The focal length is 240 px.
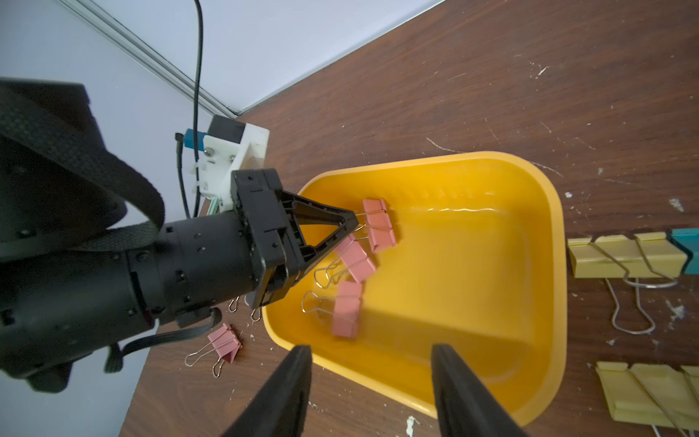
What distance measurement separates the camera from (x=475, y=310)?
0.205 metres

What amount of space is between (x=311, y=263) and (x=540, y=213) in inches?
6.44

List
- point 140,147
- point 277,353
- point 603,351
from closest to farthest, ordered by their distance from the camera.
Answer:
point 603,351 < point 277,353 < point 140,147

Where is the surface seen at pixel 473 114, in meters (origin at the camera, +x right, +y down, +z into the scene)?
(0.133, -0.115, 0.286)

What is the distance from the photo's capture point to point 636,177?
0.187 m

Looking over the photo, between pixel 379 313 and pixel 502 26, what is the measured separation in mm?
364

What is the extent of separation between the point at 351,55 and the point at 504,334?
1.642 feet

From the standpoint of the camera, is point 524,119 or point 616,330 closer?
point 616,330

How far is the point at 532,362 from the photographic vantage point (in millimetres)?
163

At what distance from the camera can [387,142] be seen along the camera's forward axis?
0.341 m

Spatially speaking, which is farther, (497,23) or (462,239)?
(497,23)

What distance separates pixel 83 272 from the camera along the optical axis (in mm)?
120

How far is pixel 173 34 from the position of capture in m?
0.521

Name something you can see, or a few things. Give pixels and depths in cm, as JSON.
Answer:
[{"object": "storage box", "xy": [472, 288], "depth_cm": 21.3}]

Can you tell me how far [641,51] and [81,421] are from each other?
89.7 centimetres

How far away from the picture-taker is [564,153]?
0.220 meters

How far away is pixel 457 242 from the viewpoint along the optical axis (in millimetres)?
235

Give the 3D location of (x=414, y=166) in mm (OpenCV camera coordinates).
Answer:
(48, -43, 213)
